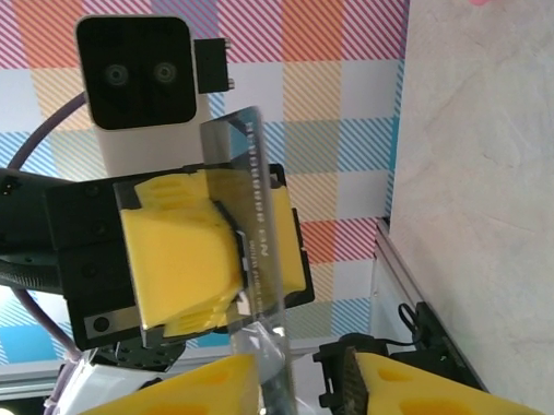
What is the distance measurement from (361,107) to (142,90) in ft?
1.742

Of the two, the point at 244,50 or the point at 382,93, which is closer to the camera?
the point at 244,50

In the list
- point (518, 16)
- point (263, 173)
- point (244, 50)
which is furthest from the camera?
point (244, 50)

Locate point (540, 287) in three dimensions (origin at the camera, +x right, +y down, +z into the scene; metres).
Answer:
(0.203, 0.062, 0.319)

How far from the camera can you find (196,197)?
0.445 ft

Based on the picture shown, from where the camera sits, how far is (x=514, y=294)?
1.160 feet

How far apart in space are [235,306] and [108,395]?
0.974 ft

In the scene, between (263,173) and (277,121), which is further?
(277,121)

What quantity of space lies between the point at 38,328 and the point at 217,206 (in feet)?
2.611

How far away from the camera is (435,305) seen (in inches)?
20.48

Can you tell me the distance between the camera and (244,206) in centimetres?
9.8

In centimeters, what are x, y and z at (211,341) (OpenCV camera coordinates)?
(-10.9, 22.5, 72.2)

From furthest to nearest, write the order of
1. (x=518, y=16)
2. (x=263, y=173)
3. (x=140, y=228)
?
1. (x=518, y=16)
2. (x=140, y=228)
3. (x=263, y=173)

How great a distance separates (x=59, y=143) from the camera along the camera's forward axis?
0.614 m

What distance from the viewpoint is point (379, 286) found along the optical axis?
2.465ft

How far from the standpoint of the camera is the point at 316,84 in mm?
637

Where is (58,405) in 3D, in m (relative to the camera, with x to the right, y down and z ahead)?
(-0.201, 0.183, 0.398)

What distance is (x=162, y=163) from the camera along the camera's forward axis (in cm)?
18.2

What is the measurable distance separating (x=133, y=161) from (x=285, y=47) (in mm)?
486

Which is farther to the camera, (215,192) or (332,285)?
(332,285)

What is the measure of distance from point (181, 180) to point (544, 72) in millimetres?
290

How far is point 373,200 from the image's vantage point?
0.724 m
